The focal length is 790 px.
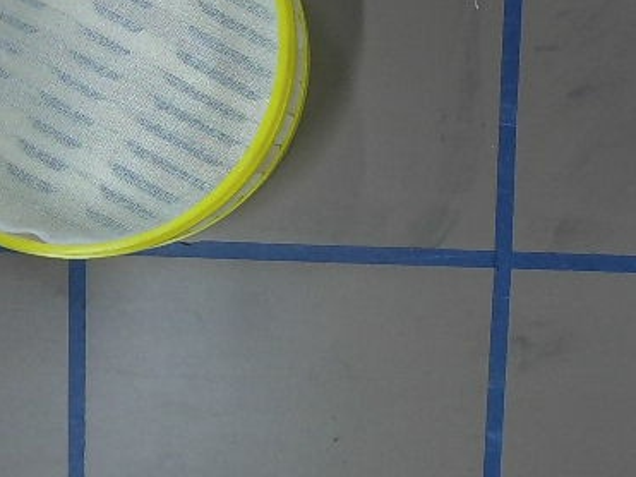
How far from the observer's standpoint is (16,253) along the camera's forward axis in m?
0.481

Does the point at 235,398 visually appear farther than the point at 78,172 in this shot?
Yes

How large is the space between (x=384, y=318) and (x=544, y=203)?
113 millimetres

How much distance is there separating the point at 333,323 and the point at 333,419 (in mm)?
57

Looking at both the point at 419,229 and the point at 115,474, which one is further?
the point at 115,474

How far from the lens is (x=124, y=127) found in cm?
43.4

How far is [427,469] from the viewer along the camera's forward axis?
463mm

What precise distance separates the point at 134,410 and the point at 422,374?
17.0 cm

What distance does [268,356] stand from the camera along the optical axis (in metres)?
0.469

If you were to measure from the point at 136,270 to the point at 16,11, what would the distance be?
152 millimetres

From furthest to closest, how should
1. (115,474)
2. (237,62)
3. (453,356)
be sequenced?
(115,474)
(453,356)
(237,62)

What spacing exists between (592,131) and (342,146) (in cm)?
14.2

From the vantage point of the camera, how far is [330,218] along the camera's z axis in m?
0.456

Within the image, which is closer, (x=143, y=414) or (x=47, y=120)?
(x=47, y=120)

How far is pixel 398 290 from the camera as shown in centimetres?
45.5

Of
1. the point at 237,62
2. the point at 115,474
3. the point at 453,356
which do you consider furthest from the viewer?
the point at 115,474

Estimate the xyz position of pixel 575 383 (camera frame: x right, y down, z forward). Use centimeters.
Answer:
(14.9, 8.4, 44.7)

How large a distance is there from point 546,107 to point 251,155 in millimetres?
169

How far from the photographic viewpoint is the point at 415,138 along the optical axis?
445mm

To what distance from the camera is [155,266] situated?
1.547 ft

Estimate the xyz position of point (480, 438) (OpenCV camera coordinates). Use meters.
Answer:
(0.095, 0.117, 0.457)

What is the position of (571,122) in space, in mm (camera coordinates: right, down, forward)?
(143, -65, 432)

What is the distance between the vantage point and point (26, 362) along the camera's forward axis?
48.8cm
